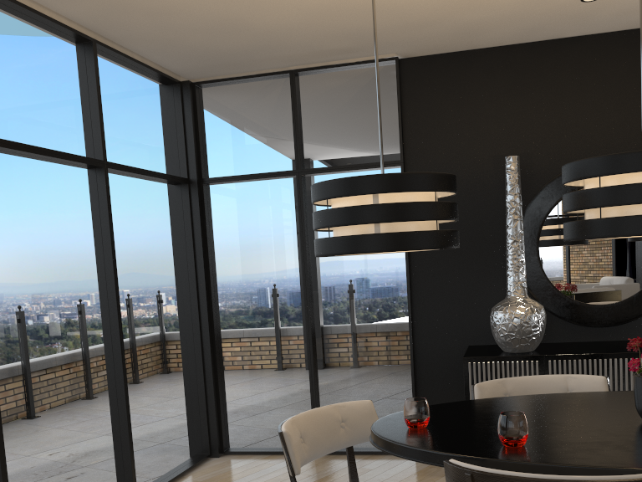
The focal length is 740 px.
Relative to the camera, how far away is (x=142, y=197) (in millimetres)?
4858

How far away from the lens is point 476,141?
5059 millimetres

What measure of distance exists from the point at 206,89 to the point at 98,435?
2.64m

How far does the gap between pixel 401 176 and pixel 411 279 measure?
2.71 metres

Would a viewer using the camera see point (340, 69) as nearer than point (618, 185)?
No

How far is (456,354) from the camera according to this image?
5060 mm

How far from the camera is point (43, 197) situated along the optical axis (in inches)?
152

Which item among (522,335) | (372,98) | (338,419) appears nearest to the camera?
(338,419)

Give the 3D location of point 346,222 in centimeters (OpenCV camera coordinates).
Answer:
(9, -6, 255)

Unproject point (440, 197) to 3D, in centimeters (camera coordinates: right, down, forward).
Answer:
(46, -17, 290)

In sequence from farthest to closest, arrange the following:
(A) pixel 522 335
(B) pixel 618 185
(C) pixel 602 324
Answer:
(C) pixel 602 324
(A) pixel 522 335
(B) pixel 618 185

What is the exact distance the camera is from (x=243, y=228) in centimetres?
545

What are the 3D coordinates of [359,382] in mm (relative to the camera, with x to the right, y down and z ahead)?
(279, 1015, 5223)

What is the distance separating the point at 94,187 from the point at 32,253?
72cm

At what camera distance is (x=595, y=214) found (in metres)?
2.49

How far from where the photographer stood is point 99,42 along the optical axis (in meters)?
4.44

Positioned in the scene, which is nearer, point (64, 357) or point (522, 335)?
point (64, 357)

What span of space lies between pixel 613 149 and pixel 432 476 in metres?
2.40

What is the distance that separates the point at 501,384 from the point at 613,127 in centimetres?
227

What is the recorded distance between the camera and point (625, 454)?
2128 mm

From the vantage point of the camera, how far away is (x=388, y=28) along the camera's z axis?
454 centimetres

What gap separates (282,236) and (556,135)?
198cm
